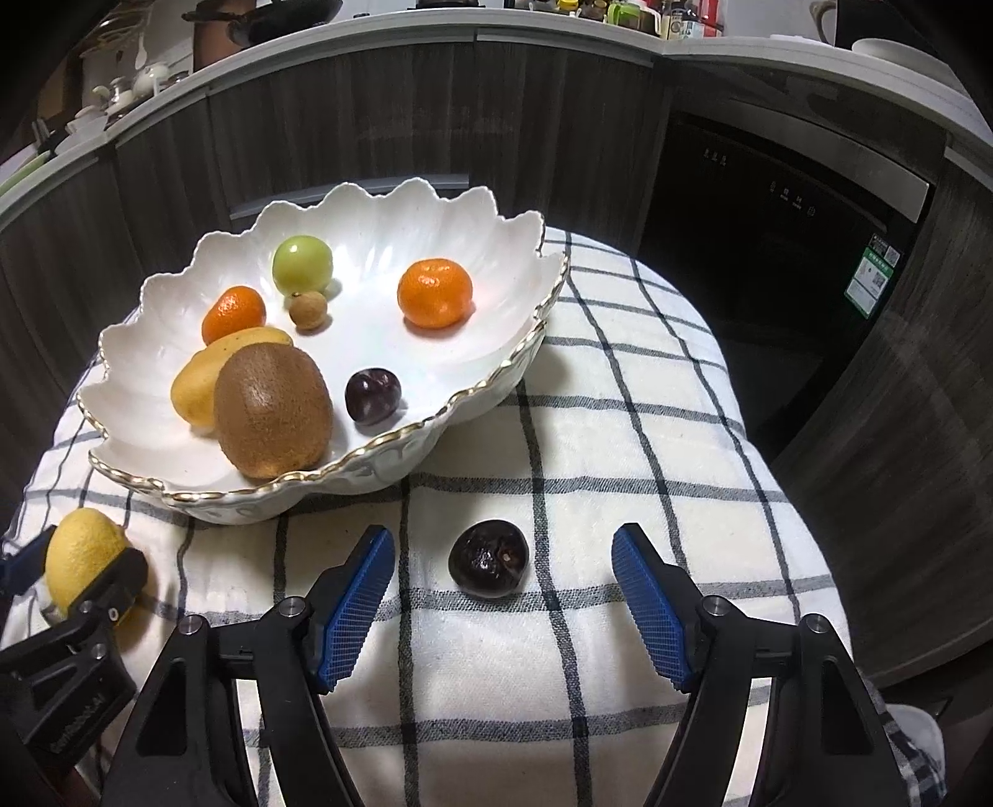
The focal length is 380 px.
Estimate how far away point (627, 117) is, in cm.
56.8
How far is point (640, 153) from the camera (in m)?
0.63
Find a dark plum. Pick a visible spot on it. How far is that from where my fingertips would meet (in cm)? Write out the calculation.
Where the fingertips would meet: pixel (505, 533), depth ≈ 12.9 cm
Dark plum: pixel (489, 559), depth ≈ 12.8 cm
Ahead = object depth - fingertip depth = 12.8 - 12.9 = -0.1 cm
Right of the fingertips ≈ -0.5 cm
Down from the fingertips ≈ 0.9 cm
Distance = sqrt(ahead^2 + right^2 + down^2) = sqrt((-0.1)^2 + (-0.5)^2 + 0.9^2) = 1.0 cm
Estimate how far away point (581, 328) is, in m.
0.25
